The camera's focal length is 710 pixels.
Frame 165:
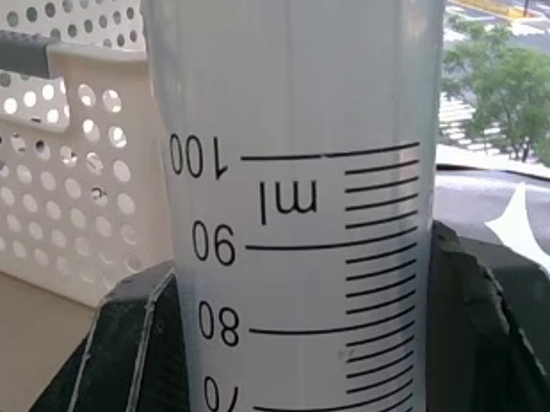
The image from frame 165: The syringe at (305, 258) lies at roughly eight centimetres from the camera.
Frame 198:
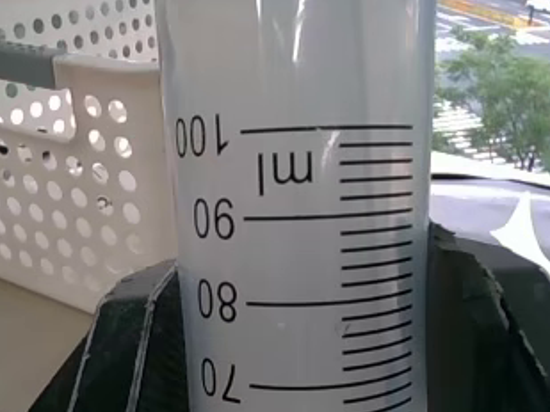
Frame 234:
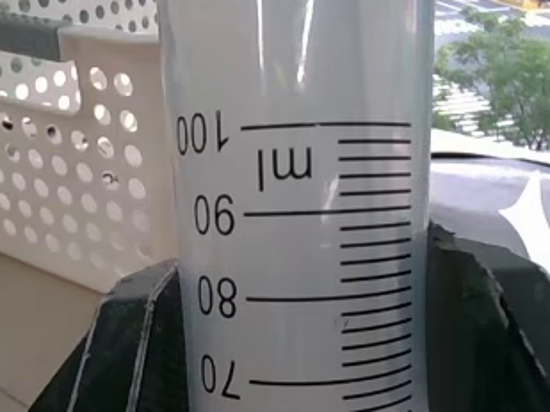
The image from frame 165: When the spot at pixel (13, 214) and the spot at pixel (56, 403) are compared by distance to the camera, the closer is the spot at pixel (56, 403).
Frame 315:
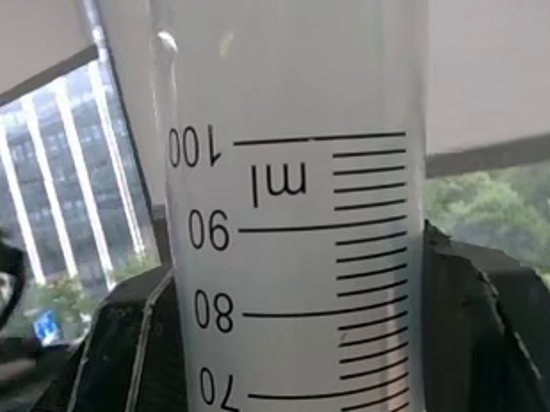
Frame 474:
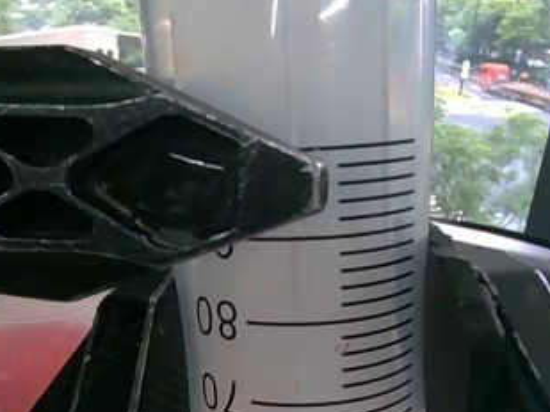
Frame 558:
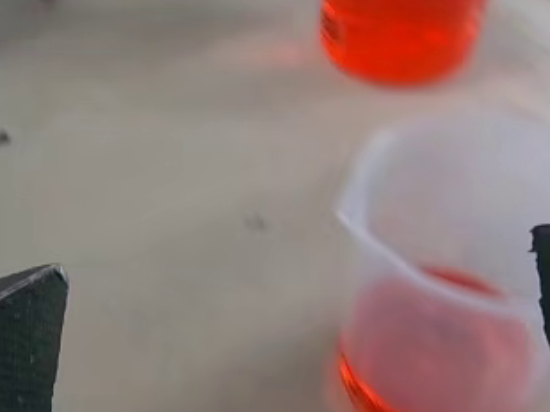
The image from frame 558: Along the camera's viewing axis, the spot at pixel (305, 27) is thirty-nine centimetres out.
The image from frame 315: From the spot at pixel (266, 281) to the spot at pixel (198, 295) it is one centimetre.
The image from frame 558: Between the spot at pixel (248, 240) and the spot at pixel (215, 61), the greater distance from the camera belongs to the spot at pixel (215, 61).
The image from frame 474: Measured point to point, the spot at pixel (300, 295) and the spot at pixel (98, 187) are three centimetres apart.
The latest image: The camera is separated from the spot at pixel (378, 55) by thirty-five centimetres.
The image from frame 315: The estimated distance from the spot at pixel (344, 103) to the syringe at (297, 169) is one centimetre.
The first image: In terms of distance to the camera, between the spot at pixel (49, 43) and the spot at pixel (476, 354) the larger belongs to the spot at pixel (49, 43).
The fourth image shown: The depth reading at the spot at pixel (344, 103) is eight centimetres.
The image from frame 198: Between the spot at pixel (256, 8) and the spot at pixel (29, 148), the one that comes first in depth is the spot at pixel (256, 8).
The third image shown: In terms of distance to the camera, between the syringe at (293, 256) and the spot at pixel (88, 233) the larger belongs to the spot at pixel (88, 233).
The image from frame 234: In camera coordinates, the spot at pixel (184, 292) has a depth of nine centimetres.
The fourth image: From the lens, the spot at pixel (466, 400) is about seven centimetres away.
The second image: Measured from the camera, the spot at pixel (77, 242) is thirty-one centimetres away.
